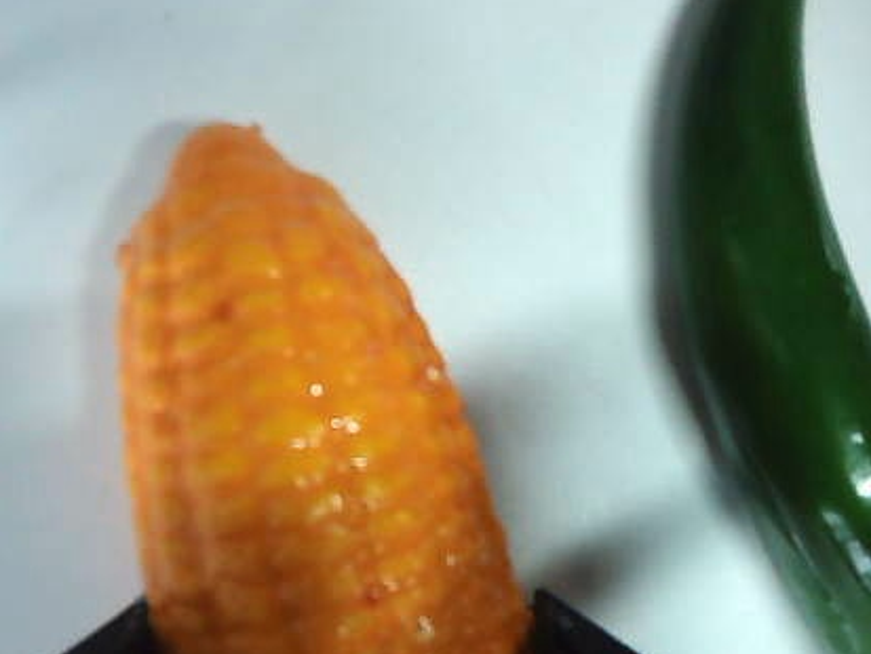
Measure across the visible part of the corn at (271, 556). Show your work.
Actual span ≈ 4.4 cm
Edge pixels: (147, 582), (494, 511)
Span in pixels = sqrt((494 - 147)^2 + (582 - 511)^2) = 354 px
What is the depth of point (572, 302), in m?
0.150
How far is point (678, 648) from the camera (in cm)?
15.8
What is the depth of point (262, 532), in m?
0.107
